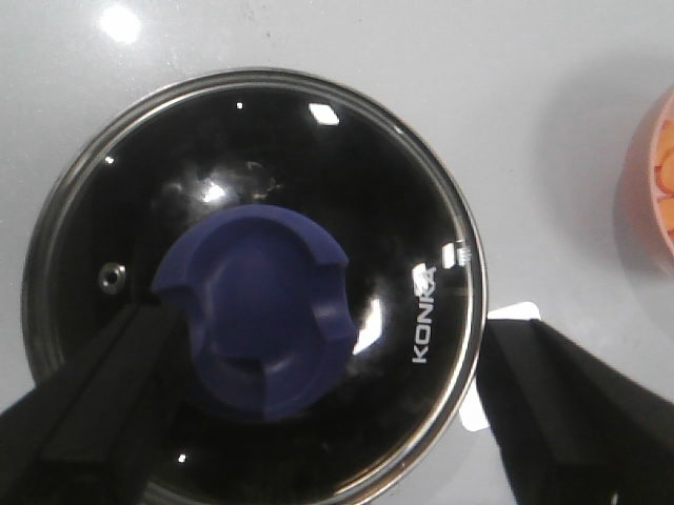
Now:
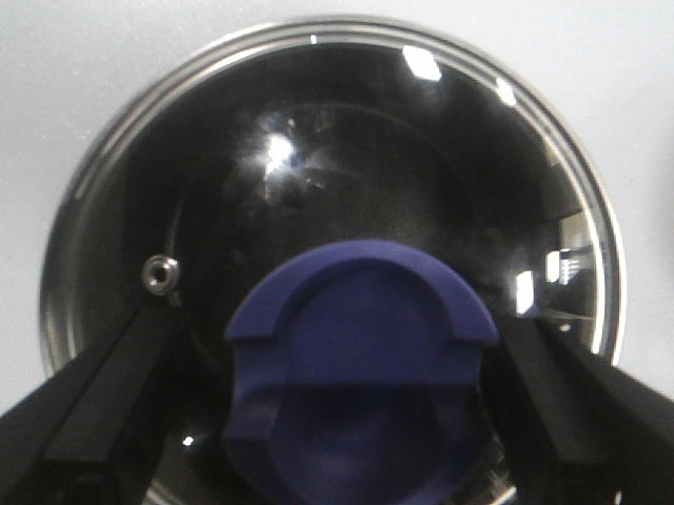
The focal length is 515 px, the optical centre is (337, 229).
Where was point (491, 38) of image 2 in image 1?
[373, 83]
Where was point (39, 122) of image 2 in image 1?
[19, 206]
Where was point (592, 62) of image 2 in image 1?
[457, 88]
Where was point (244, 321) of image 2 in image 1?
[171, 271]
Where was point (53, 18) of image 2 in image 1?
[23, 123]
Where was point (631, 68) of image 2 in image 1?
[489, 87]
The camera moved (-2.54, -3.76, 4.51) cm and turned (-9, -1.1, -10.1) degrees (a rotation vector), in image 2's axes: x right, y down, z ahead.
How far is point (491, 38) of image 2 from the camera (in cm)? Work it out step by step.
Same point in image 1: (373, 83)
Lens distortion: small
Without the rotation = (373, 83) rotated by (9, 1.1, 10.1) degrees = (419, 1)
Disparity in x = 419 - 491 = -72 px
Pixels from centre = 419 - 337 = 82 px
Depth = (focal length * move right - pixels from centre * move ahead) / disparity = (515 * (-2.54) - 82 * 4.51) / (-72) = (-1308.1 - 369.82) / (-72) = -1677.92 / (-72) = 23.3 cm
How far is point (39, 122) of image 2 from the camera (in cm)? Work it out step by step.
Same point in image 1: (19, 206)
Lens distortion: small
Without the rotation = (19, 206) rotated by (9, 1.1, 10.1) degrees = (40, 69)
Disparity in y = 69 - 122 = -53 px
Pixels from centre = 69 - 229 = -160 px
Depth = (focal length * move down - pixels from centre * move ahead) / disparity = (515 * (-3.76) - (-160) * 4.51) / (-53) = (-1936.4 - (-721.6)) / (-53) = -1214.8 / (-53) = 22.9 cm
